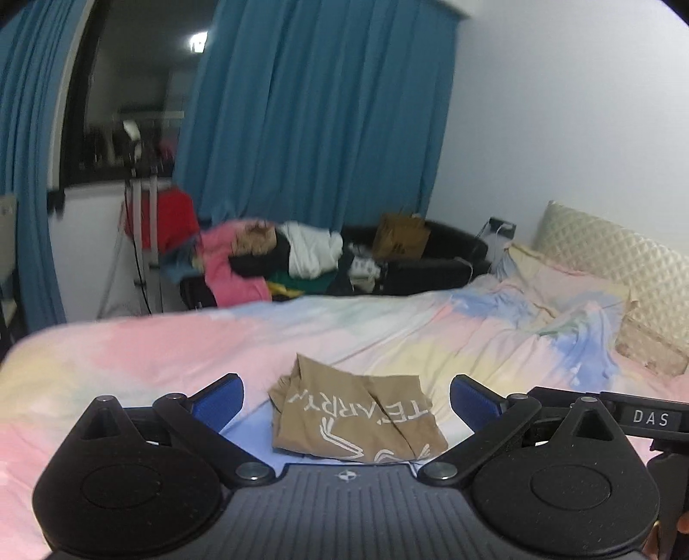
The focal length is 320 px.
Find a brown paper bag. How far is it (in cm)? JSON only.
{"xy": [401, 235], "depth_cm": 190.0}
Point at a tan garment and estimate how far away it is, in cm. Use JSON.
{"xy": [358, 416], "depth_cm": 50.4}
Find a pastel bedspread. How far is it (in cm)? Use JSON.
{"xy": [142, 358], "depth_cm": 54.2}
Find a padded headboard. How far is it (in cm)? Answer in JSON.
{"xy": [620, 267], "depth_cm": 98.9}
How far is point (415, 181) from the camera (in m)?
2.098
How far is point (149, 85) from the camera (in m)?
1.261
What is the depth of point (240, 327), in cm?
70.2
